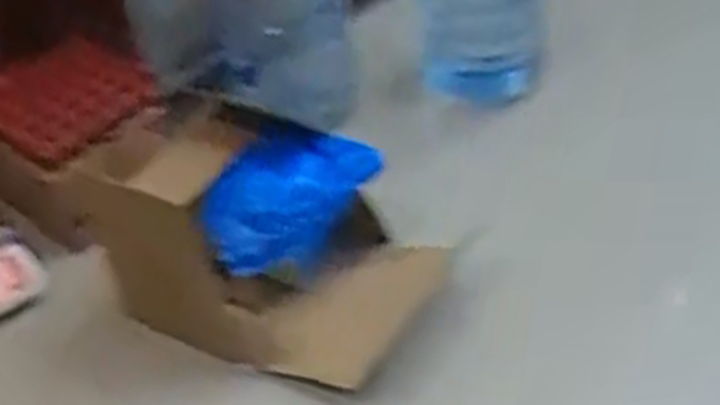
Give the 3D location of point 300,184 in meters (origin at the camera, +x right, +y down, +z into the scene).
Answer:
(-0.104, -0.030, 1.894)

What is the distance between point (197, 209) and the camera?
6.598 ft

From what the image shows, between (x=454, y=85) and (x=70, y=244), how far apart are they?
3.500ft

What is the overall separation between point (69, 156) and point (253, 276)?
52.2 centimetres

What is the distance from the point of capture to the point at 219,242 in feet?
6.515

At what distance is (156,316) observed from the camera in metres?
2.086

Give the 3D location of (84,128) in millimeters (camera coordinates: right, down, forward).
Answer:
(-572, -153, 2278)

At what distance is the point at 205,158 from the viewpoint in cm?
200.5

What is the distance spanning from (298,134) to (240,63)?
1017 millimetres

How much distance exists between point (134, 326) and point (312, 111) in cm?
101.1

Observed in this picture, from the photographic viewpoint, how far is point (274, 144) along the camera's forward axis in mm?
1893

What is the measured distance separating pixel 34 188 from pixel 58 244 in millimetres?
132

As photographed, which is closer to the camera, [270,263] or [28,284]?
[270,263]

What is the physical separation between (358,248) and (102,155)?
0.570m

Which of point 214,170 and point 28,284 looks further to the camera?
point 28,284

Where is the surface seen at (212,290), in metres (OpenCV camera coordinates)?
(-0.275, 0.164, 2.024)

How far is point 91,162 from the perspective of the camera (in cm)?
217.2

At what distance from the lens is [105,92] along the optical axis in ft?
7.523

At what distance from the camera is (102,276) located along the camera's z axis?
218.1 cm

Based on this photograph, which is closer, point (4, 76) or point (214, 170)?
point (214, 170)

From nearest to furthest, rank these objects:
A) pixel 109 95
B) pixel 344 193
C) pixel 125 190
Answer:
pixel 344 193
pixel 125 190
pixel 109 95

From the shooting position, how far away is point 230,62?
2.907m

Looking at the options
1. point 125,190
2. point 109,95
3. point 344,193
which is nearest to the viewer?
point 344,193
